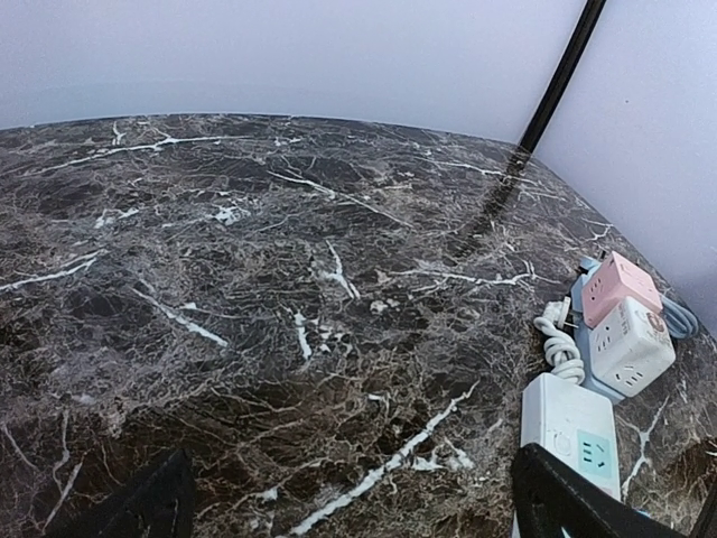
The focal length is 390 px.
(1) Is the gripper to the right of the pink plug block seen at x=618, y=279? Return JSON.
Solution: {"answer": false}
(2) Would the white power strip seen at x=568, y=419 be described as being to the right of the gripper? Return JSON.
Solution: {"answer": true}
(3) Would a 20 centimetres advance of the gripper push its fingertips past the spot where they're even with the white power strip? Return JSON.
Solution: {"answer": true}
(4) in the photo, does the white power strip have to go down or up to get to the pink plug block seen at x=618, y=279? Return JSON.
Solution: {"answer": "up"}
